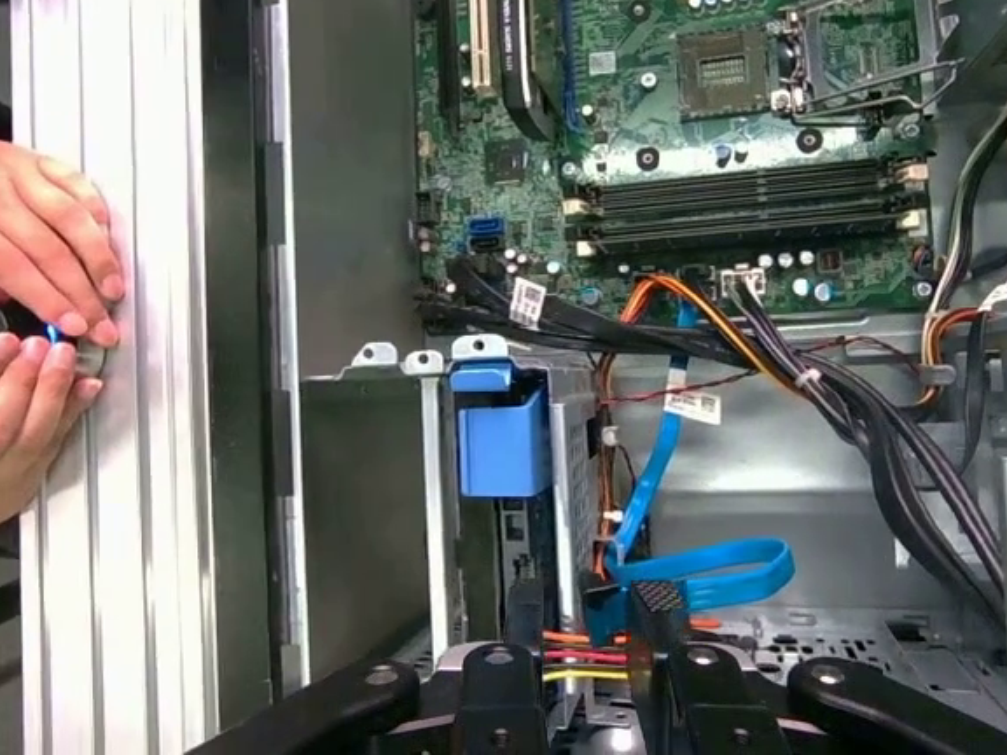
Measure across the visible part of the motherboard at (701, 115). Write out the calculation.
Actual size ≈ 24.5 cm
Endpoints: (418, 115), (922, 115)
Apparent size = 922 − 418 = 504 px
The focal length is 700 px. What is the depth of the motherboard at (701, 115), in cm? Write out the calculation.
Depth = focal length × actual size ÷ apparent size = 700 × 24.5 ÷ 504 = 34.0 cm
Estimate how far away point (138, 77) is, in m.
0.435
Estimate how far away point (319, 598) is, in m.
0.242
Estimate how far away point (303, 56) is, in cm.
24.6
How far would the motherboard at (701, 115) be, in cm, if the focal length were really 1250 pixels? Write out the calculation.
Depth = focal length × actual size ÷ apparent size = 1250 × 24.5 ÷ 504 = 60.8 cm
